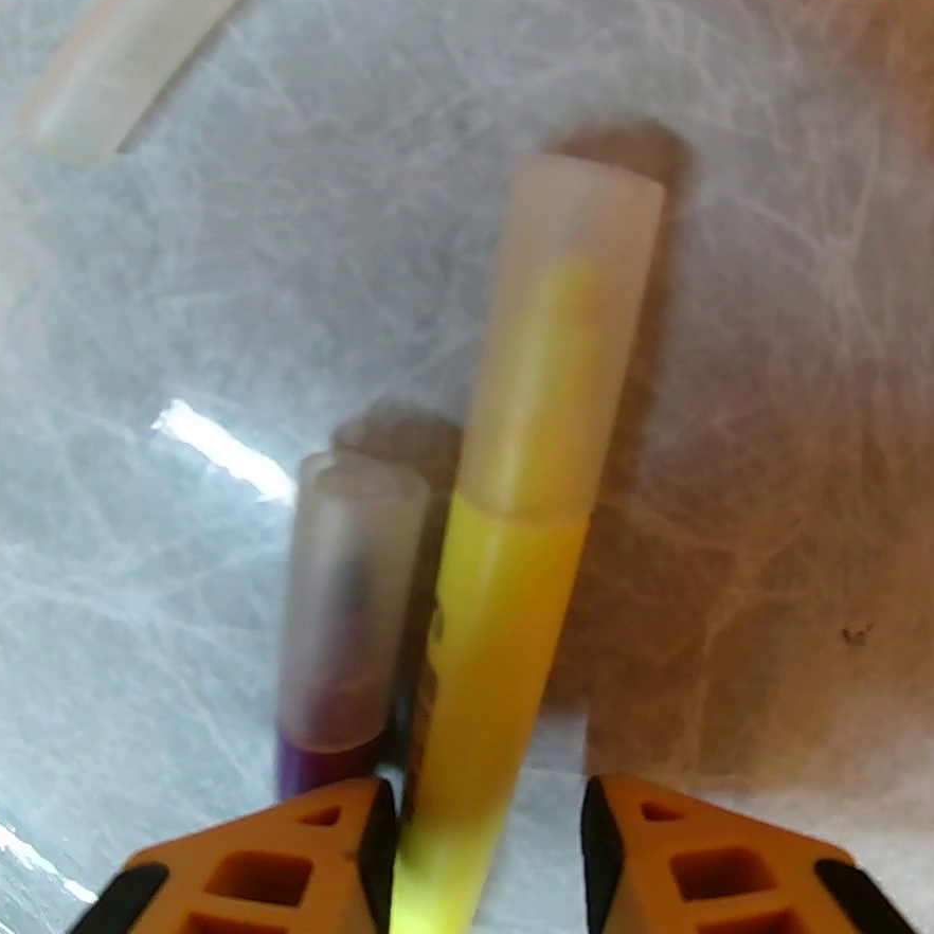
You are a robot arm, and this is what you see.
Prompt: Measure the sideways offset of the purple pen at pixel (x=327, y=759) from the jaws. (in cm)
Response: left: 2.2 cm

Prompt: Measure the sideways offset of the fitted cap at pixel (x=559, y=338) from the jaws. (in cm)
Response: right: 0.6 cm

Prompt: Looking down the gripper's axis, how far ahead of the tips is the fitted cap at pixel (x=559, y=338)? (in cm)
Response: 0.8 cm

Prompt: What horizontal-and-vertical displacement aligns the gripper with the yellow pen at pixel (x=497, y=677)? (in cm)
Response: right: 0.1 cm and up: 2.5 cm

Prompt: Point the gripper at the fitted cap at pixel (x=559, y=338): going by the camera picture, up or down?
Response: up

Prompt: From the gripper's perspective, how far above or below its aim is the purple pen at pixel (x=327, y=759)? (in cm)
Response: up: 0.4 cm

